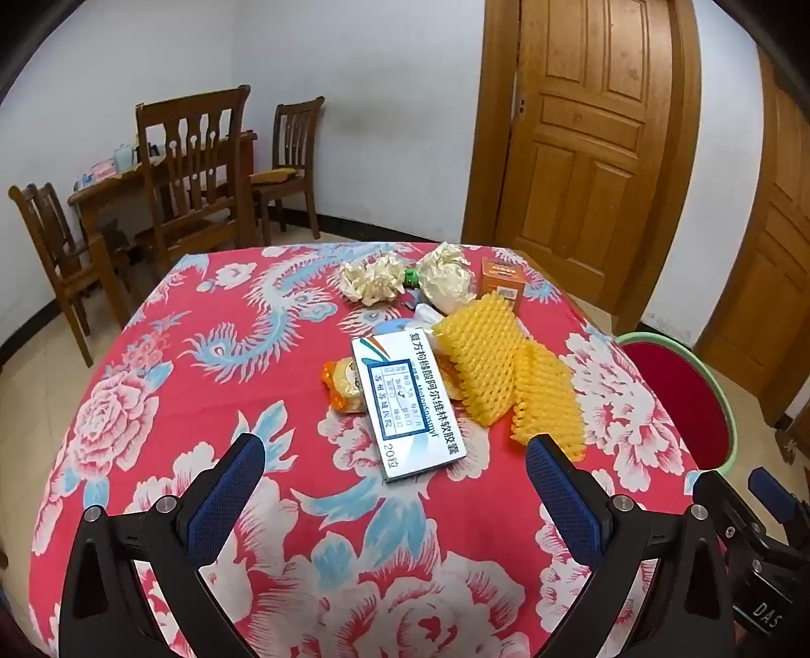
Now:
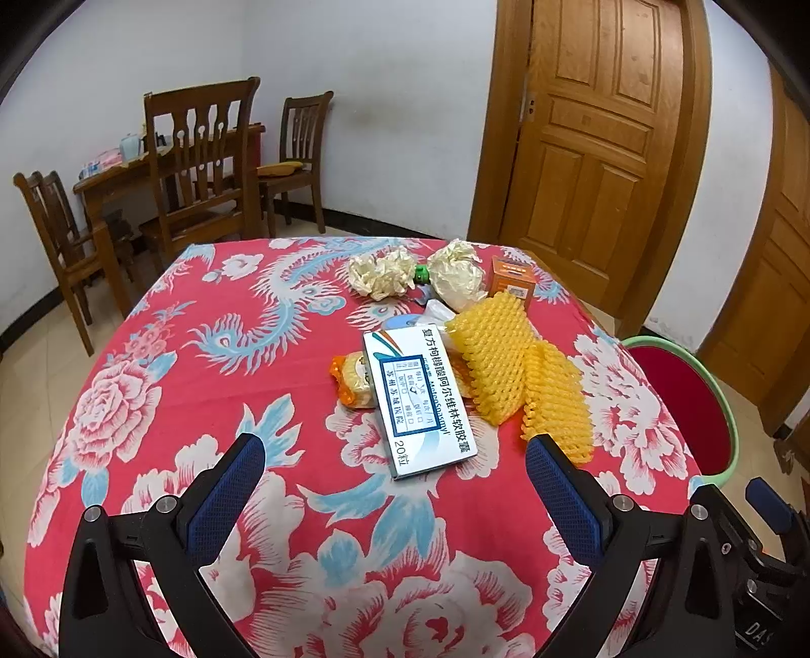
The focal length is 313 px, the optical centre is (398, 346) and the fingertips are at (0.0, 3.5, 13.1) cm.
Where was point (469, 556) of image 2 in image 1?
[460, 556]
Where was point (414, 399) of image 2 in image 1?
[402, 402]
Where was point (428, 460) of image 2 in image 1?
[417, 462]
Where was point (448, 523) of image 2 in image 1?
[439, 524]
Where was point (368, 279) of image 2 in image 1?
[359, 285]
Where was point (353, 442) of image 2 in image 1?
[345, 446]
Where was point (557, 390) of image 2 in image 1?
[548, 390]
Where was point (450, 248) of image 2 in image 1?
[438, 251]
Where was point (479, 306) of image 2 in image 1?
[466, 309]
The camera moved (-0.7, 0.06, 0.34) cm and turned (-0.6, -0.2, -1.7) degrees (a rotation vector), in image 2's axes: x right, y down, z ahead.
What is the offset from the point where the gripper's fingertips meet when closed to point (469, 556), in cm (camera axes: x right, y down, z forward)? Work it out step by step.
Same point in image 1: (460, 556)
Lens distortion: too large to triangulate
Depth by eye ≈ 13.8 cm
Right of the camera ≈ 3.8 cm
Down from the camera ≈ 11.3 cm
From the fingertips = (right, down, depth) - fingertips = (3.8, 11.3, 13.8) - (0.0, 3.5, 13.1) = (3.8, 7.8, 0.7) cm
Between the fingers? no
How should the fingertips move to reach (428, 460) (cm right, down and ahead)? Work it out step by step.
Same point in image 1: (417, 462)
Lens distortion: small
Corrected for the turn = (417, 462) rotated by (0.6, 0.2, 1.7) degrees = (415, 459)
Parallax in x = 415 - 428 = -13 px
Pixels from centre = 415 - 398 = 17 px
Depth = (focal length * move right - pixels from centre * move ahead) / parallax = (313 * (-0.7) - 17 * 0.34) / (-13) = (-219.1 - 5.78) / (-13) = -224.88 / (-13) = 17.3 cm
Right of the camera ≈ 1.7 cm
Down from the camera ≈ 6.6 cm
From the fingertips = (right, down, depth) - fingertips = (1.7, 6.6, 17.3) - (0.0, 3.5, 13.1) = (1.7, 3.1, 4.2) cm
Between the fingers? no
